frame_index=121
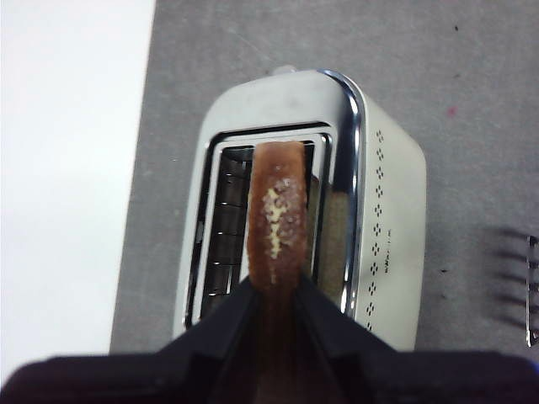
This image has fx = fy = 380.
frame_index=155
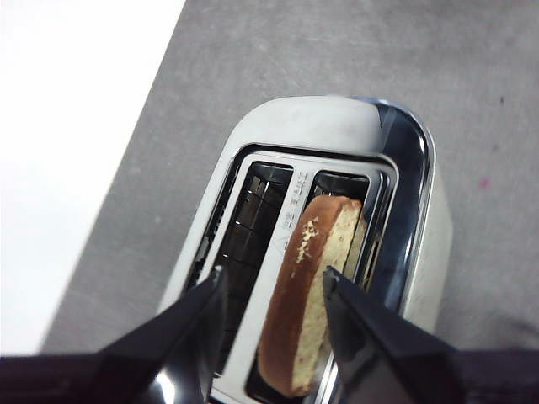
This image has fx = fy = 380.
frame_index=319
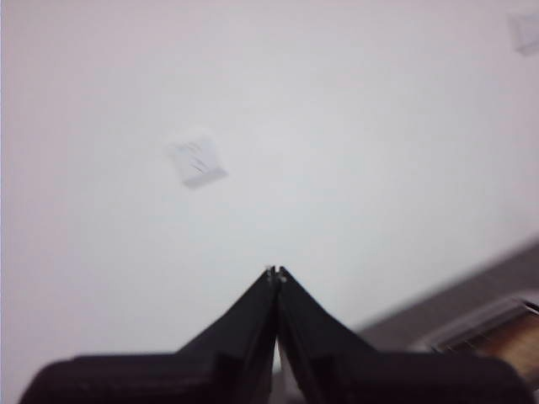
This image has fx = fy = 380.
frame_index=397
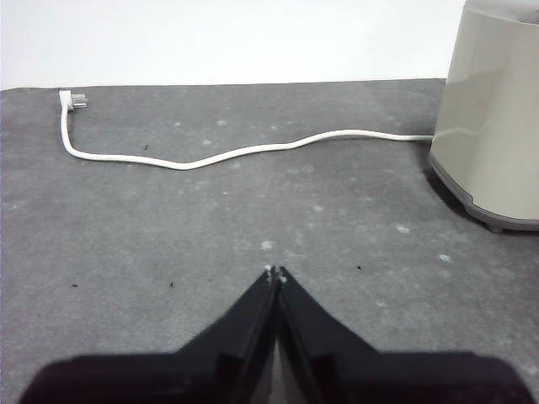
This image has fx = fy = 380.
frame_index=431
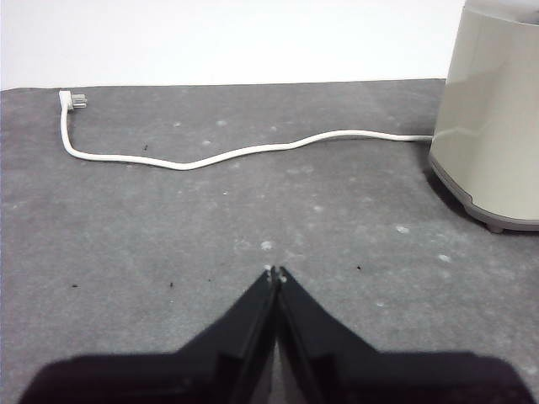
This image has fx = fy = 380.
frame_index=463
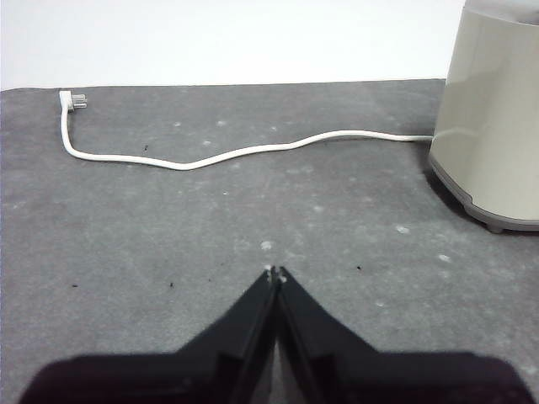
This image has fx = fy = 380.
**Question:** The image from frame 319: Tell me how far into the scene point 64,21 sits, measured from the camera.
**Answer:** 67.2cm

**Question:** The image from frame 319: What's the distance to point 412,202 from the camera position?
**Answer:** 92.1cm

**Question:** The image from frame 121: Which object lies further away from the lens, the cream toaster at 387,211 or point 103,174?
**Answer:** point 103,174

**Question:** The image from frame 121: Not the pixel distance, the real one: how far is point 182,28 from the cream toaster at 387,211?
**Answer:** 56.2cm

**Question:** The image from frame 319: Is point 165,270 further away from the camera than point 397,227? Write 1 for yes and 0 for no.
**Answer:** 0

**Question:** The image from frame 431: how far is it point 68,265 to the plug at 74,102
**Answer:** 39.3cm

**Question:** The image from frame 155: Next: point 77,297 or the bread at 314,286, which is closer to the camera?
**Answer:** the bread at 314,286

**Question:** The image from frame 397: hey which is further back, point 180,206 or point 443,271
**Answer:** point 180,206

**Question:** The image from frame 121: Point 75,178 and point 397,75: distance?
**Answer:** 50.4cm

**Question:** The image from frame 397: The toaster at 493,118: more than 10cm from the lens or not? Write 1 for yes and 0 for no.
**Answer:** 1

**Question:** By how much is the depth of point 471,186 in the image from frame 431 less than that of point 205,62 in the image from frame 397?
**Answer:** 37.4cm

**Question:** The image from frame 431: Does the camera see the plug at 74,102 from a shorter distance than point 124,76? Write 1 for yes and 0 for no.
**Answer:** 1

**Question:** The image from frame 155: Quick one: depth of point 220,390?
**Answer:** 23.0cm

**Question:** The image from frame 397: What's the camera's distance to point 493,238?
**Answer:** 33.6cm

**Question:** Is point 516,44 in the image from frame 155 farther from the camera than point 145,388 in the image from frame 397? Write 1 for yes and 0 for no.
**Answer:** 1

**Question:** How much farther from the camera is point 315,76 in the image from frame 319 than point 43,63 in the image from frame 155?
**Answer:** 28.9cm

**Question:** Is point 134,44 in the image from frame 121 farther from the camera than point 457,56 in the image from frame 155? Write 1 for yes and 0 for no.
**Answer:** 1

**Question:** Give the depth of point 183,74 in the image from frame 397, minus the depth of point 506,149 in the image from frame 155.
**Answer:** 34.2cm

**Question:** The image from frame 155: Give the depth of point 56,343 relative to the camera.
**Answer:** 56.7cm

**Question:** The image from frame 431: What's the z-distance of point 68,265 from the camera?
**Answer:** 30.8cm

